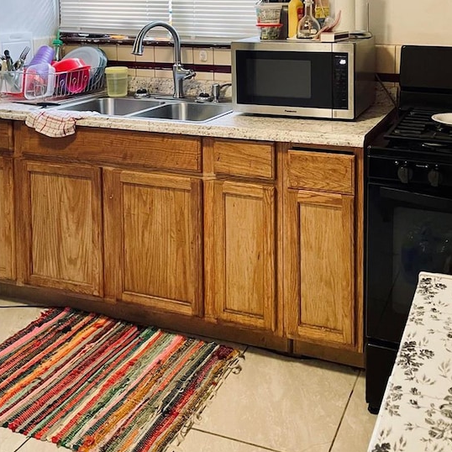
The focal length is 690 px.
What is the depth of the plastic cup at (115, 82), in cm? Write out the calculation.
Edges: (116, 66), (116, 98)
True size ~ 14.7 cm
Size in the image = 98 - 66 = 32 px
Depth = focal length * true size / size in the image = 690 * 14.7 / 32 = 317.0 cm
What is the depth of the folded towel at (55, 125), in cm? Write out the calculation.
Edges: (28, 113), (90, 117)
True size ~ 24.6 cm
Size in the image = sqrt((90 - 28)**2 + (117 - 113)**2) = 62 px
Depth = focal length * true size / size in the image = 690 * 24.6 / 62 = 273.8 cm
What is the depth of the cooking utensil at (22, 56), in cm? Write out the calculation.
Edges: (29, 47), (15, 70)
True size ~ 12.5 cm
Size in the image = sqrt((29 - 15)**2 + (70 - 47)**2) = 27 px
Depth = focal length * true size / size in the image = 690 * 12.5 / 27 = 319.4 cm
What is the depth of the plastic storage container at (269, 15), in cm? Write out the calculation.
Edges: (255, 10), (282, 10)
True size ~ 10.6 cm
Size in the image = 282 - 255 = 27 px
Depth = focal length * true size / size in the image = 690 * 10.6 / 27 = 270.9 cm
